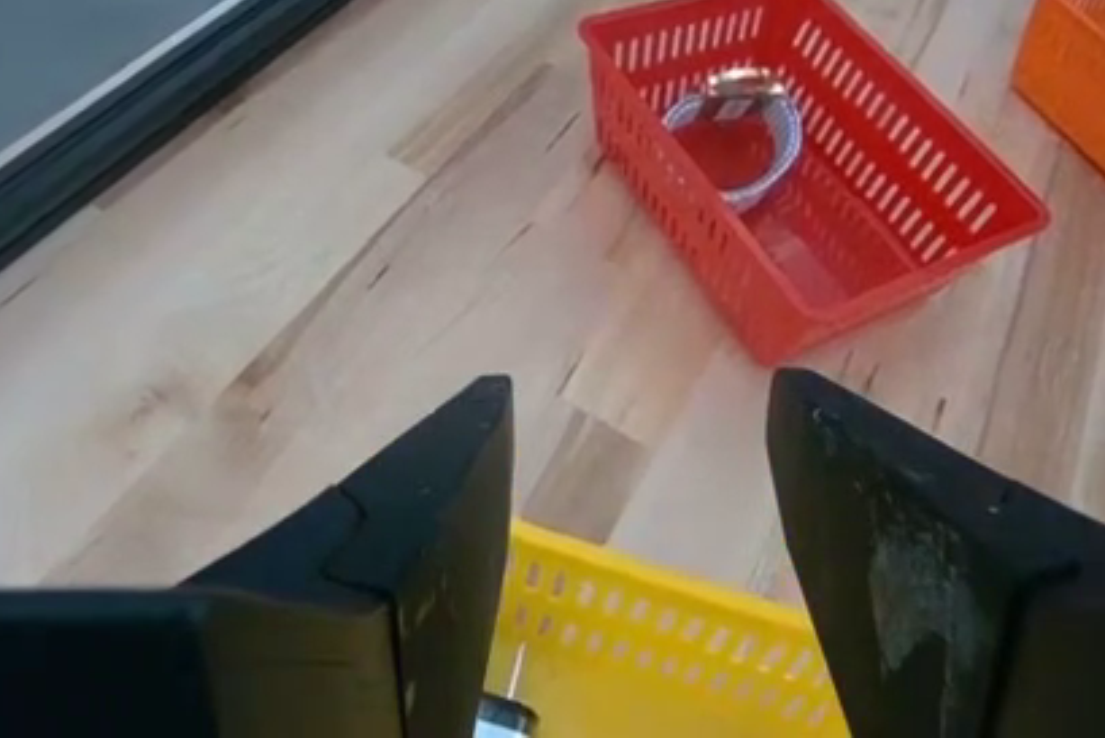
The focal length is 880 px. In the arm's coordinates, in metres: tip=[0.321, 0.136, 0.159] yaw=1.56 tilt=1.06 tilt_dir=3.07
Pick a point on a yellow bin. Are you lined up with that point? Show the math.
Yellow bin: at (663, 655)
Spot straight below the gripper: (544, 734)
Error right in the image ≈ 0.030 m
Error up in the image ≈ 0.014 m
Image right, in the arm's axes = (cos(yaw), sin(yaw)) = (cos(1.56), sin(1.56)) = (0.011, 1.000)
Image up, in the arm's axes = (-sin(yaw), cos(yaw)) = (-1.000, 0.011)
Move = error right × image right + error up × image up = 0.030 × (0.011, 1.000) + 0.014 × (-1.000, 0.011) = (-0.014, 0.030) m
New position = tip + move = (0.321, 0.136) + (-0.014, 0.030) = (0.307, 0.166) m
Length of the move = √((-0.014)² + 0.030²) = 0.033 m
Lined up (within 0.02 m)? 0.033 ≥ 0.02, so no
